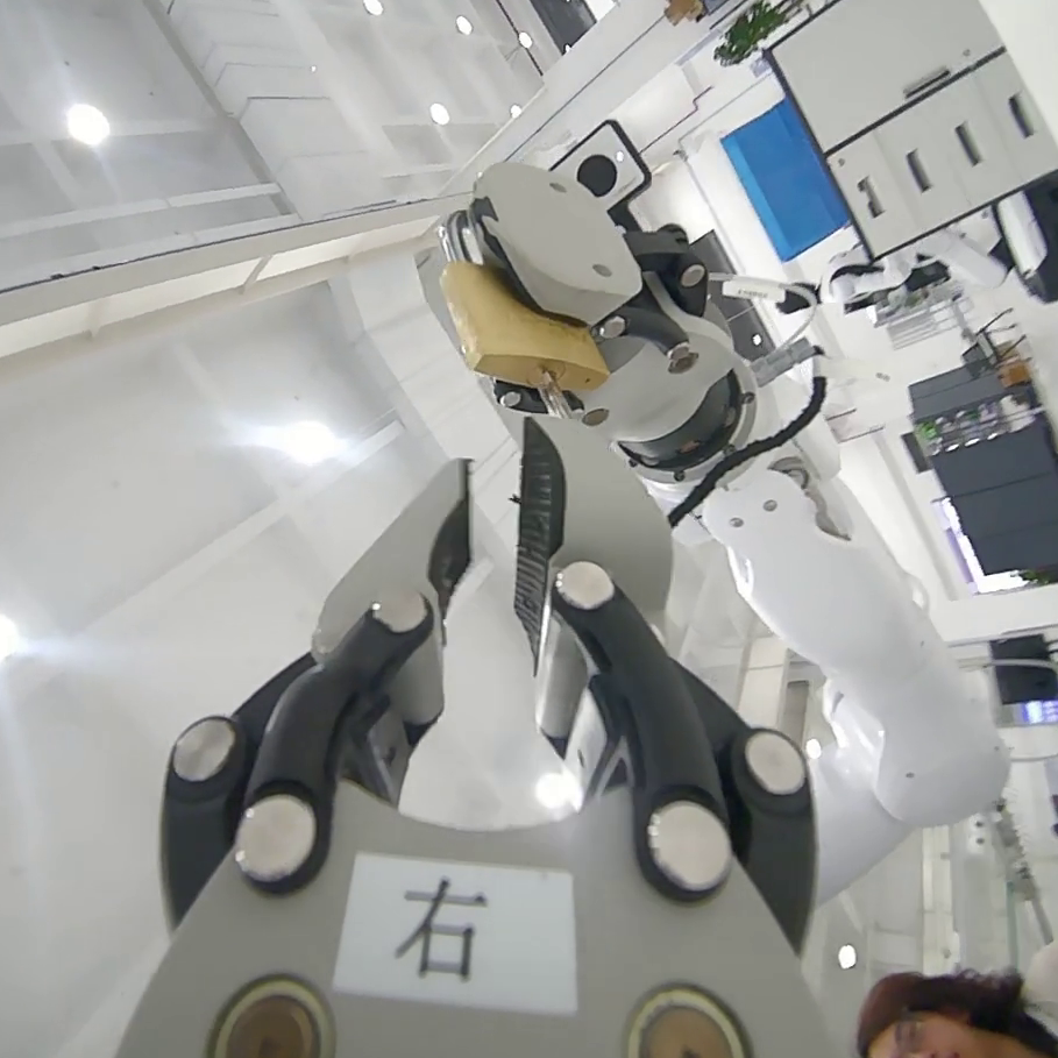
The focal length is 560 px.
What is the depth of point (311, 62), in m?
4.126
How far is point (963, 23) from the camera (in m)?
1.276
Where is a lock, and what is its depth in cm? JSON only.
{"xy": [516, 329], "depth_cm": 14.6}
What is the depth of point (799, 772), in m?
0.067
